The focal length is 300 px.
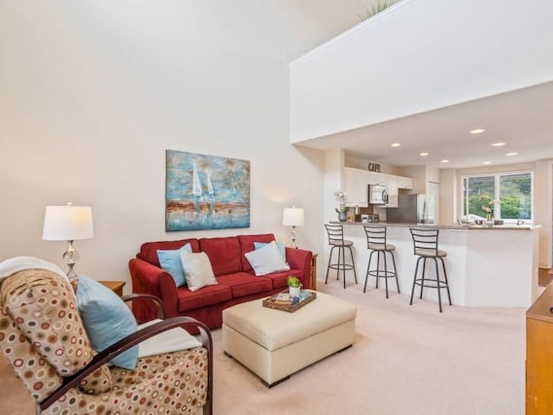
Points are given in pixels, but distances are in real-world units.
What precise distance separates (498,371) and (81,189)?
401 cm

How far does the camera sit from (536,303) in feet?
4.58

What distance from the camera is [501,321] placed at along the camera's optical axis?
3.25 m

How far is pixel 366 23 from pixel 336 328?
347cm

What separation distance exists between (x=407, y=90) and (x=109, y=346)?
11.6 ft

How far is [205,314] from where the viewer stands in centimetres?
296

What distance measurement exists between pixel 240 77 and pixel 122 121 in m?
1.79

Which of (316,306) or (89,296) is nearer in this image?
(89,296)

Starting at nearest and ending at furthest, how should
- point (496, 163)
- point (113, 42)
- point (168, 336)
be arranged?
1. point (168, 336)
2. point (113, 42)
3. point (496, 163)

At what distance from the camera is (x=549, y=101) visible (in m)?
2.81

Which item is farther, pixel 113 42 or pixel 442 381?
pixel 113 42

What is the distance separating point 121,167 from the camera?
3245 millimetres

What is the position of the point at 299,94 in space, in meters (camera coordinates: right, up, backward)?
(0.37, 1.77, -4.63)

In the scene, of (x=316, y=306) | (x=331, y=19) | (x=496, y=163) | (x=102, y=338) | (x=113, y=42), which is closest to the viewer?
(x=102, y=338)

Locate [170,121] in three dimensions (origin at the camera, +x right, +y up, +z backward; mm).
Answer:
(-1282, 1037, -3589)

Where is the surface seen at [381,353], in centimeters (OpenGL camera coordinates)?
(91, -126, -254)

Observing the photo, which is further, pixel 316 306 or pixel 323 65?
pixel 323 65

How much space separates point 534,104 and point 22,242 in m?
5.04

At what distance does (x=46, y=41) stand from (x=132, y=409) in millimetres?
3265

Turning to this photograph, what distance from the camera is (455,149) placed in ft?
16.5

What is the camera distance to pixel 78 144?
2980 millimetres

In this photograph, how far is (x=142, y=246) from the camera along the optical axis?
10.6ft

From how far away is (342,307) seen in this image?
255cm
